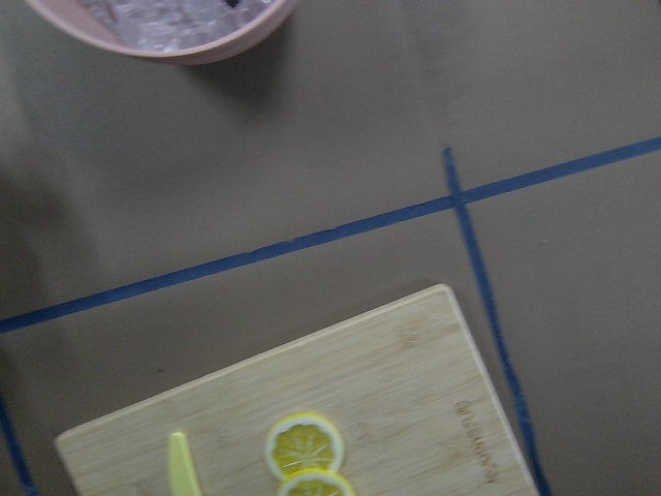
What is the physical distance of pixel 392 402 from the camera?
35.3 cm

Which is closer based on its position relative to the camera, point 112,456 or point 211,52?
point 211,52

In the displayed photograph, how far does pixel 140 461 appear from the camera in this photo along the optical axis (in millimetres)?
353

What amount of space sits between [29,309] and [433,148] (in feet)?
1.08

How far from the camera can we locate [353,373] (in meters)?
0.35

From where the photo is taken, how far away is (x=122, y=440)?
0.35 meters

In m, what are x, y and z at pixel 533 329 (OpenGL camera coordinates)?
(0.152, -0.059, -0.361)

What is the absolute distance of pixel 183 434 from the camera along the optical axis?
35.3 cm

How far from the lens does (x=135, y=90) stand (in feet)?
1.17

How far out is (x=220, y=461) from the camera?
352 millimetres

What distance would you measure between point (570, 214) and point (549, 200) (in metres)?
0.02

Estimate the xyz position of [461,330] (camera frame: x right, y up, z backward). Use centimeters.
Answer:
(9.6, -5.8, -35.3)

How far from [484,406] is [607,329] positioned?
110 mm

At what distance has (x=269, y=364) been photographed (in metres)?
0.35

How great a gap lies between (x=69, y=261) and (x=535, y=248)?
35.0 centimetres

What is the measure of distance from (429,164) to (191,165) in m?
0.18

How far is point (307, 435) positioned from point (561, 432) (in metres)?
0.19

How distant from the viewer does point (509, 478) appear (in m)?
0.35

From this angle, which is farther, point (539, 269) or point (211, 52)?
point (539, 269)

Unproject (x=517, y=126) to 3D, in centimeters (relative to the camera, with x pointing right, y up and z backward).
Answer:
(13.8, 9.2, -35.4)
